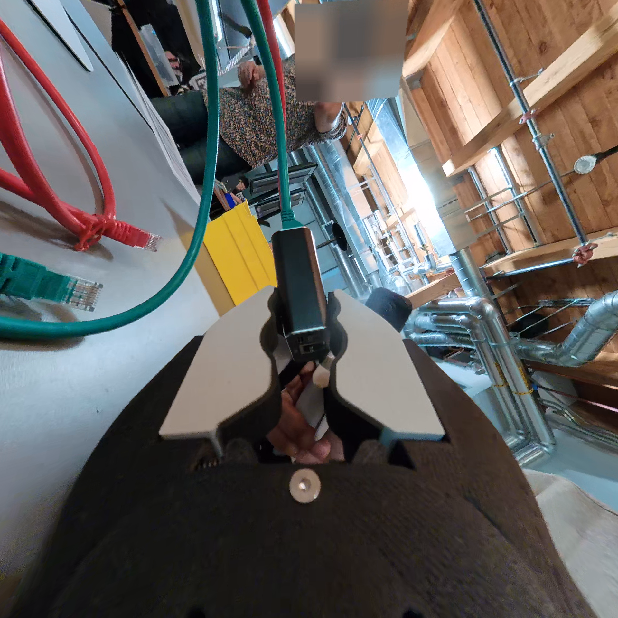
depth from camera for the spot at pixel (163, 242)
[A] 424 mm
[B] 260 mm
[B] 260 mm
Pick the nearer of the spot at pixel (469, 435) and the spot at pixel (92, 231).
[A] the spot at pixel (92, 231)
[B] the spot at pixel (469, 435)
[B] the spot at pixel (469, 435)
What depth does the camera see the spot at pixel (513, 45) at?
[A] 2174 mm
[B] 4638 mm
[A] 2174 mm
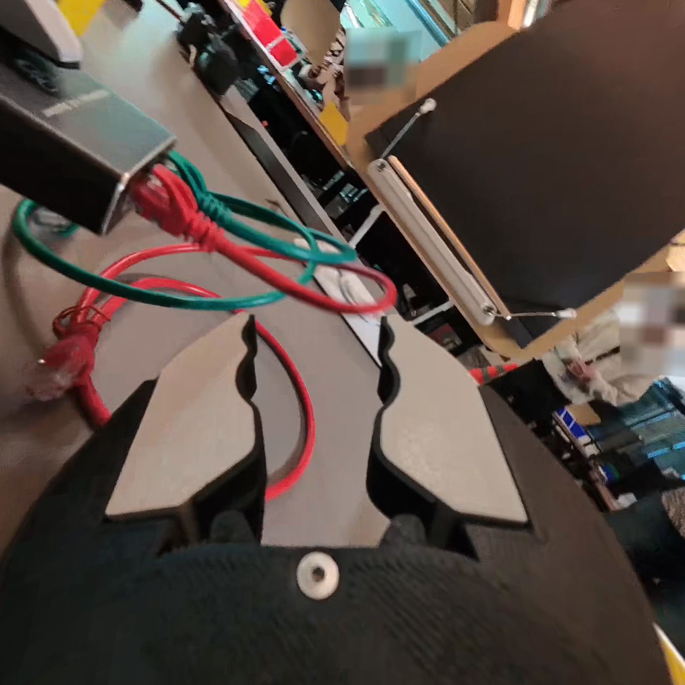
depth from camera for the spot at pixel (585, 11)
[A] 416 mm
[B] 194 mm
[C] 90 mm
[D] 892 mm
[A] 416 mm
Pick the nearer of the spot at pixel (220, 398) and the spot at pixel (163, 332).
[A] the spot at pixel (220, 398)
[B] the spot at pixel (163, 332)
[A] the spot at pixel (220, 398)
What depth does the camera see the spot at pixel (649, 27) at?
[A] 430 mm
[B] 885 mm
[A] 430 mm
